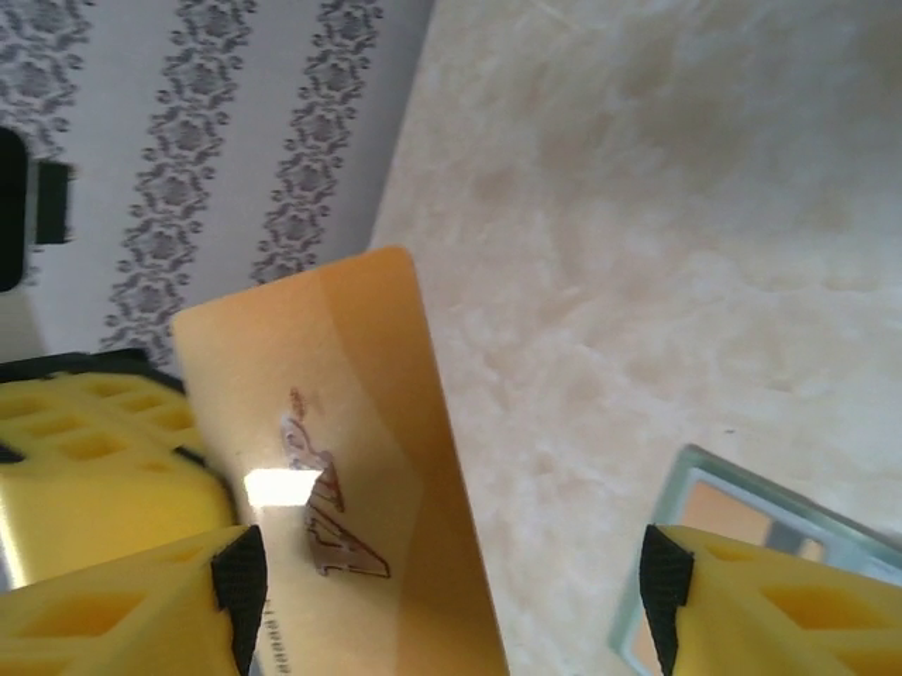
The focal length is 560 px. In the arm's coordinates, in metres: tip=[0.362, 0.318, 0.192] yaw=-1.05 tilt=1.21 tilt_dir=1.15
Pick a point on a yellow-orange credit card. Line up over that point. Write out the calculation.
Yellow-orange credit card: at (340, 451)
Spot straight below the gripper: (454, 553)
Gap right in the picture ≈ -0.004 m
Gap up in the picture ≈ 0.016 m
Picture right, in the arm's axes = (cos(yaw), sin(yaw)) = (cos(-1.05), sin(-1.05)) = (0.498, -0.867)
Picture up, in the arm's axes = (-sin(yaw), cos(yaw)) = (0.867, 0.498)
Move = gap right × picture right + gap up × picture up = -0.004 × (0.498, -0.867) + 0.016 × (0.867, 0.498) = (0.012, 0.011) m
Goal = tip + move = (0.362, 0.318) + (0.012, 0.011) = (0.374, 0.329) m
Length of the move = √(0.012² + 0.011²) = 0.016 m
Lined up already (within 0.02 m)? 0.016 < 0.02, so yes
